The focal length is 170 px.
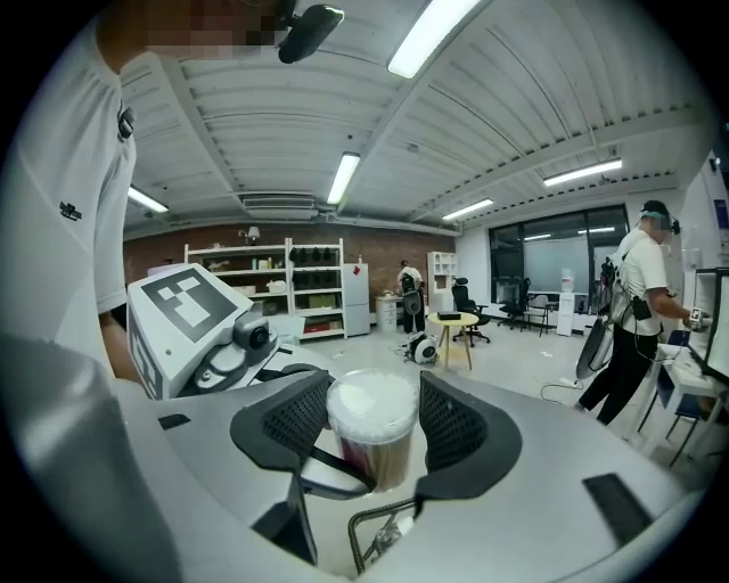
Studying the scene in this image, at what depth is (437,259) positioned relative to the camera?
4.788 metres

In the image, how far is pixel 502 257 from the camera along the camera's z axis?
408.3 cm

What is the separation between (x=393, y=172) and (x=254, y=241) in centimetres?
284.2

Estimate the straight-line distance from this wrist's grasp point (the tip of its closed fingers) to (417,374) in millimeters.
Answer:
2260

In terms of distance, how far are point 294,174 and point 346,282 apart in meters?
2.173

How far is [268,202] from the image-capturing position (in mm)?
2707

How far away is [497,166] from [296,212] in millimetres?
3681

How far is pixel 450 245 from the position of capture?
5098mm

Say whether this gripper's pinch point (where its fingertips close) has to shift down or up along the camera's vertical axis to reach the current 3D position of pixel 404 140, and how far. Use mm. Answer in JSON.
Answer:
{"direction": "up", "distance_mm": 1937}

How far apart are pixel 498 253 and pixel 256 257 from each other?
238.15 inches

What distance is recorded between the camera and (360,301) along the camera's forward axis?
3.590 m

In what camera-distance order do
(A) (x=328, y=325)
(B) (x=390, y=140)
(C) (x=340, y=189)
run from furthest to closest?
(A) (x=328, y=325), (C) (x=340, y=189), (B) (x=390, y=140)

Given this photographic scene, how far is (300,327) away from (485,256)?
4.928m

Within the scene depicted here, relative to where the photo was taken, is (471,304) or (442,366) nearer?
(442,366)

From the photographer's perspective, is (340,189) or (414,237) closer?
(340,189)

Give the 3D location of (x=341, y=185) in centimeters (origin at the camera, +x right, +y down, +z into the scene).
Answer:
(-43.1, -146.8, 218.6)

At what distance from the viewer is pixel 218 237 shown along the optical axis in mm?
2930

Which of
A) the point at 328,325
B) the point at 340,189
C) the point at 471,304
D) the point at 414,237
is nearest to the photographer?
the point at 340,189

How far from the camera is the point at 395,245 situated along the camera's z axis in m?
4.452

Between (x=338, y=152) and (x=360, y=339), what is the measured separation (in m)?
3.223

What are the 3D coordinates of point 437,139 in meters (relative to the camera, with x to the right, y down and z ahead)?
(0.831, -1.886, 1.678)

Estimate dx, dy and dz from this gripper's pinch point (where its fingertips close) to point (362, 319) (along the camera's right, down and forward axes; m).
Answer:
(-0.185, 0.595, 3.534)

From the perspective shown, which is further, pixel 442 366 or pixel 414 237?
pixel 414 237

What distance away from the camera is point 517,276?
3.738 meters

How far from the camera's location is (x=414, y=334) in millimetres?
3605

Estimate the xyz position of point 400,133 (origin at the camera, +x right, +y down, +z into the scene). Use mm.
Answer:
(344, -1875, 1641)

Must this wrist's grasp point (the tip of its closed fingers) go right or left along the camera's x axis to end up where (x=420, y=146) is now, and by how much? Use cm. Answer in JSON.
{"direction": "right", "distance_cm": 65.4}
